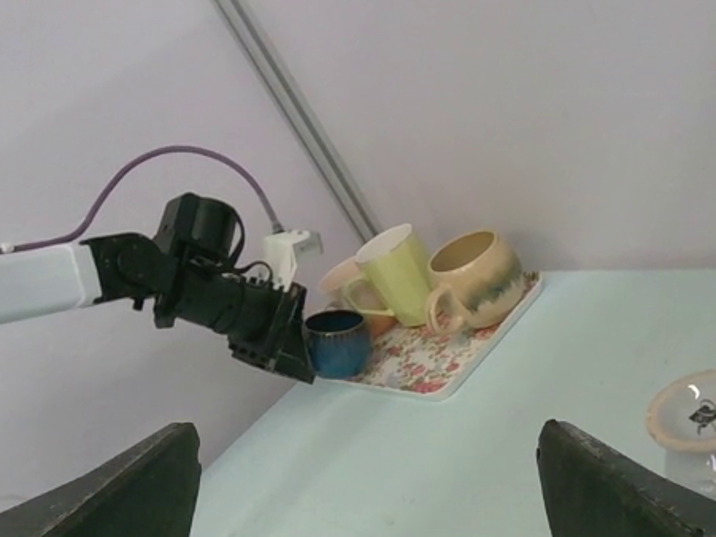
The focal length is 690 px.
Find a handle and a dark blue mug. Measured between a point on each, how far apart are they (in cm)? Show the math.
Handle: at (442, 291), depth: about 75.4 cm
Dark blue mug: at (334, 329), depth: about 84.2 cm
Gap across the image: about 12.9 cm
Depth gap = 84.2 - 75.4 = 8.8 cm
Distance = sqrt(gap across the image^2 + depth gap^2) = sqrt(12.9^2 + 8.8^2) = 15.6 cm
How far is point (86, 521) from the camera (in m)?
0.091
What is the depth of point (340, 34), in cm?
80.5
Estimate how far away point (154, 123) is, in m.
0.872
